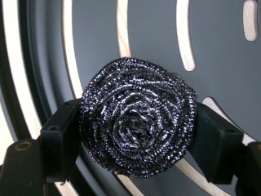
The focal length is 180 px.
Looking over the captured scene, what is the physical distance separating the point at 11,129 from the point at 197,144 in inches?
5.45

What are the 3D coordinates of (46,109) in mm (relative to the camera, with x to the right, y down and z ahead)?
(-65, 9, 131)

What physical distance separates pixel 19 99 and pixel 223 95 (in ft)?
0.497

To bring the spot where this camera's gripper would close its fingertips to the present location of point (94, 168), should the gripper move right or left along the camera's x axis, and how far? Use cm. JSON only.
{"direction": "left", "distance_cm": 2.6}

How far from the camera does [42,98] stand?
0.130 metres

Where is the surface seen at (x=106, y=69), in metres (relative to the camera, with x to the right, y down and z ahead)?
(-0.010, -0.012, 0.074)

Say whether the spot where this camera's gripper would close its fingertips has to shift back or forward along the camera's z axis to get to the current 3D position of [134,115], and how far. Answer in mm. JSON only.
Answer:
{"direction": "back", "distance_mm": 45}

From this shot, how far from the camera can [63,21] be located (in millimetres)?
125

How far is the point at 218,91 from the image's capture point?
0.407 ft

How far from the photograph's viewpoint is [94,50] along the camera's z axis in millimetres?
126

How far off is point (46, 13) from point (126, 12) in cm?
5.9

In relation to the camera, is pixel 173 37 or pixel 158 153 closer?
pixel 158 153

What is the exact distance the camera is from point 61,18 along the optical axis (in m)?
0.125

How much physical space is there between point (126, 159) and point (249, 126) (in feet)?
0.318

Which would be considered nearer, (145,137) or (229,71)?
(145,137)

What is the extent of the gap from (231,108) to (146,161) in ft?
0.274

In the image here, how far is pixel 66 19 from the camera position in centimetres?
12.5

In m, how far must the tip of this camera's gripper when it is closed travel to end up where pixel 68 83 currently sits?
0.051

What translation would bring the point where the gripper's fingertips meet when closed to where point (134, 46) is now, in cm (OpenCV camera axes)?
(0.4, -4.3, 1.2)

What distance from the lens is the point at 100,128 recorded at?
7.0 centimetres

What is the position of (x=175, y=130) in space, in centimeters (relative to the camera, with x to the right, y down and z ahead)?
(1.7, 1.2, 6.9)

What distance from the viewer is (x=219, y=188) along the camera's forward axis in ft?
0.394

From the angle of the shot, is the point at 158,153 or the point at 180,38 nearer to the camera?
the point at 158,153

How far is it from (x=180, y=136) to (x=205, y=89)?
0.065m

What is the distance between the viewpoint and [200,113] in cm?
7.7
